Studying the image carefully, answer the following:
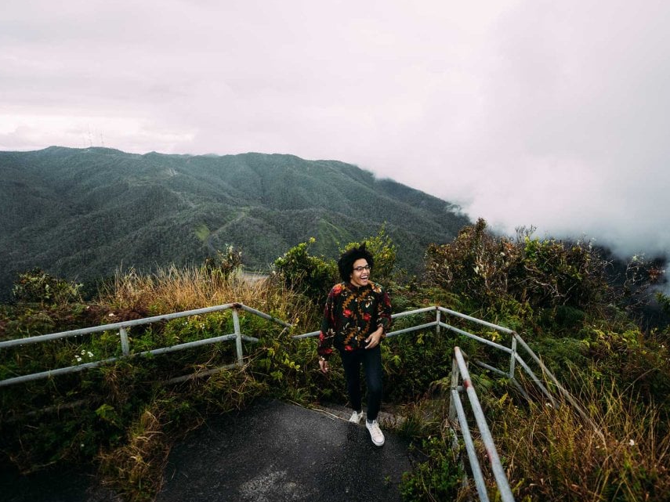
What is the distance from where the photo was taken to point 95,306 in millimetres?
4795

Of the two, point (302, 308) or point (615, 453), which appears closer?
point (615, 453)

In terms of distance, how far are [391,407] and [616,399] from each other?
2480mm

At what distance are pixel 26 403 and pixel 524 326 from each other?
21.3ft

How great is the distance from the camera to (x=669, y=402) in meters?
3.59

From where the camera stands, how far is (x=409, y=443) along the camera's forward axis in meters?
3.71

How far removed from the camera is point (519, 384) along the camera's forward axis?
183 inches

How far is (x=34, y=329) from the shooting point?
430 cm

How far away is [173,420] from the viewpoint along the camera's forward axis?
3.72 meters

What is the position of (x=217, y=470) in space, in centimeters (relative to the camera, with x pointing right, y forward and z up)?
(-96, 333, -183)

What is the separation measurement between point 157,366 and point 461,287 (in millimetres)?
6365

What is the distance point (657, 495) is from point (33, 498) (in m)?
4.20

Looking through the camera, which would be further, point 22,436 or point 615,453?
point 22,436

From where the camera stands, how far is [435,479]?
3020 millimetres

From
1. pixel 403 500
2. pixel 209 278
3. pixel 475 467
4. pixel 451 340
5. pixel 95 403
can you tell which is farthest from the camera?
pixel 209 278

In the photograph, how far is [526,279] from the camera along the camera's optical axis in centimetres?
751

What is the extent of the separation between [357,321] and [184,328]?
7.05 feet

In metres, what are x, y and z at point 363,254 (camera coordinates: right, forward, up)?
(0.28, 3.52, -0.04)

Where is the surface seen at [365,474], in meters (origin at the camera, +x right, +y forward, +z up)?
(0.28, 3.28, -1.90)

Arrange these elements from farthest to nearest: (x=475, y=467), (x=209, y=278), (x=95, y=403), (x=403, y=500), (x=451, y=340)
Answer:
1. (x=209, y=278)
2. (x=451, y=340)
3. (x=95, y=403)
4. (x=403, y=500)
5. (x=475, y=467)

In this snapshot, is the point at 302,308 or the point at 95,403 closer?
the point at 95,403

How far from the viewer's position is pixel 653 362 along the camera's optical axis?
13.1ft

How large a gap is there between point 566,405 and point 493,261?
4879 millimetres
